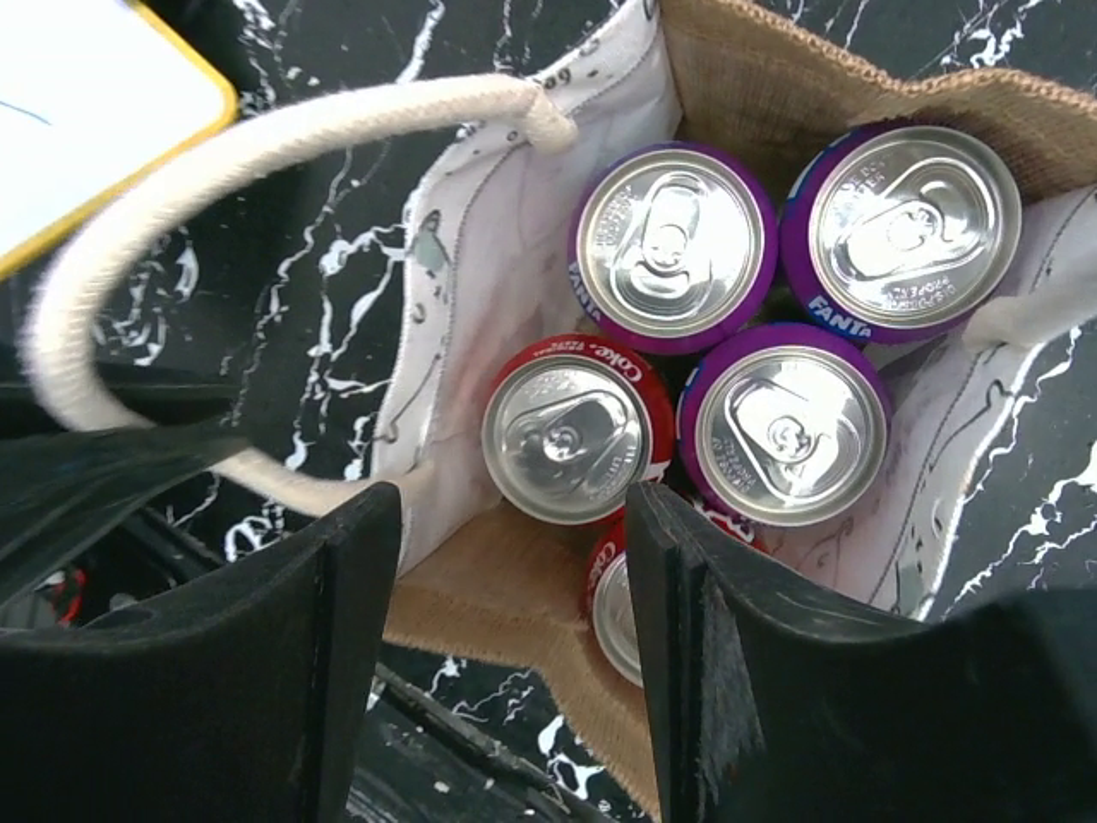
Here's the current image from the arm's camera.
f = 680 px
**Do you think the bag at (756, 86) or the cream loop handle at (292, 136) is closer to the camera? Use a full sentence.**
Looking at the bag at (756, 86) and the cream loop handle at (292, 136), the camera sits closer to the cream loop handle.

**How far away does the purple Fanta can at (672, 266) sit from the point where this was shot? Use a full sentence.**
From the lens, the purple Fanta can at (672, 266) is about 0.20m away.

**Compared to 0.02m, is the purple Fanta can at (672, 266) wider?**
Yep.

